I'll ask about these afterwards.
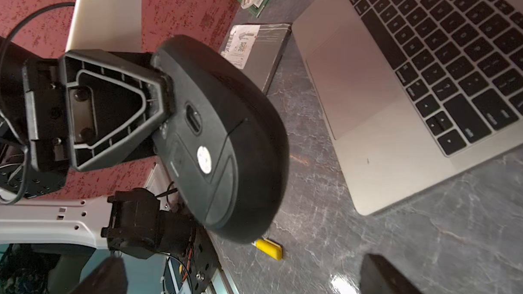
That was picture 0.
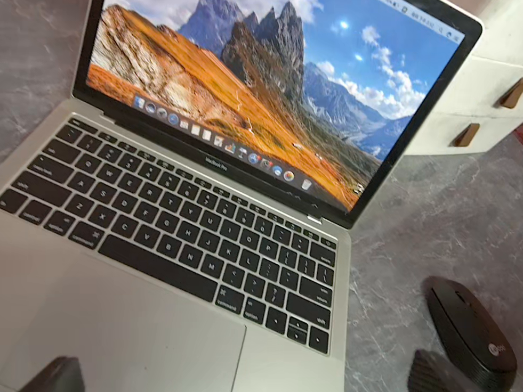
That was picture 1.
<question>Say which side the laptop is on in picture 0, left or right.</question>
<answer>right</answer>
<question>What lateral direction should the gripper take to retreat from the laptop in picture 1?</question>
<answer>right</answer>
